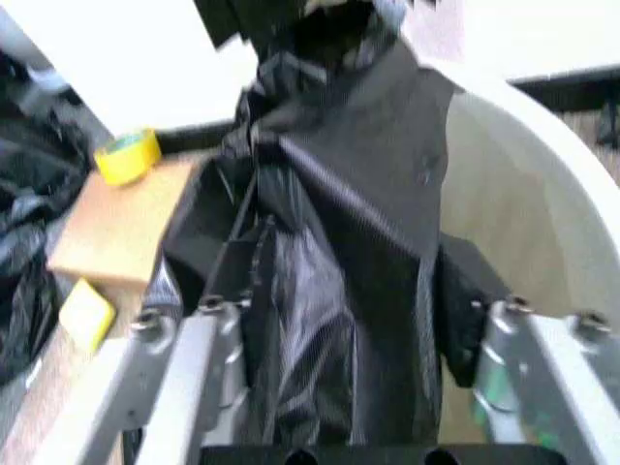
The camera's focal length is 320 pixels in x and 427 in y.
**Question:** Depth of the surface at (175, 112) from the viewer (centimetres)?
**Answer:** 63.1

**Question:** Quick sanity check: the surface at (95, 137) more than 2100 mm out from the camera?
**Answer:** no

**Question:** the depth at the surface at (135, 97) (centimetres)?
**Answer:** 62.9

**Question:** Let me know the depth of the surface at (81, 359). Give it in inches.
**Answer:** 21.9

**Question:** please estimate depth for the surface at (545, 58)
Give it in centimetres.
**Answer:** 40.3

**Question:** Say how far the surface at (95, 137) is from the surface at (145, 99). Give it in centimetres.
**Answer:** 40.9

